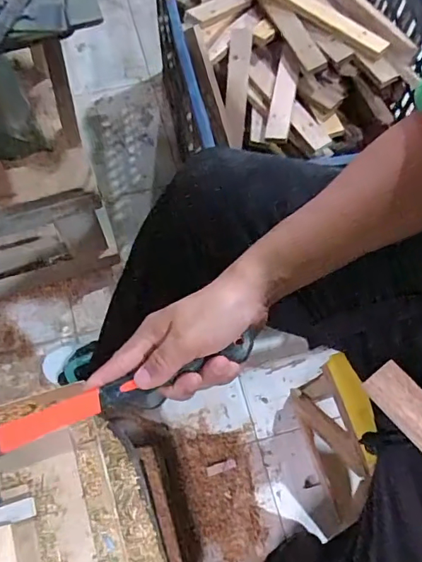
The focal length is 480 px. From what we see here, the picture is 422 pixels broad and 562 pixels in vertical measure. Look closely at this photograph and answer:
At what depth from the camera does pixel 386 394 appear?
0.418 meters

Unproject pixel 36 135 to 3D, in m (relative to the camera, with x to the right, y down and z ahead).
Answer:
(-0.261, -0.213, 0.734)

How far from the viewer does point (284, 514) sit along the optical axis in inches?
33.57

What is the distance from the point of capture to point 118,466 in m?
0.439

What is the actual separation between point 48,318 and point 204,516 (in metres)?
0.506

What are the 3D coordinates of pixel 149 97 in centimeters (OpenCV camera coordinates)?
(-15.4, -45.0, 123.2)

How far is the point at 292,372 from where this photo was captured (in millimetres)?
965

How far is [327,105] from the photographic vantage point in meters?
0.860

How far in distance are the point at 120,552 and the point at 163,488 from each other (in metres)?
0.449

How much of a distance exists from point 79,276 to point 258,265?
65.7 cm

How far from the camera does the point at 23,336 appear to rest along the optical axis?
98.8 centimetres

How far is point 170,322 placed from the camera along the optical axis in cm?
39.6

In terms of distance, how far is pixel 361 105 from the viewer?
3.034 feet

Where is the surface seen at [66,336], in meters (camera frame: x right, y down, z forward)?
(-0.296, 0.120, 0.971)

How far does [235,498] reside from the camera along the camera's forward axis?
0.863 meters

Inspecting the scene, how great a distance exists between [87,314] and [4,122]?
42.0cm
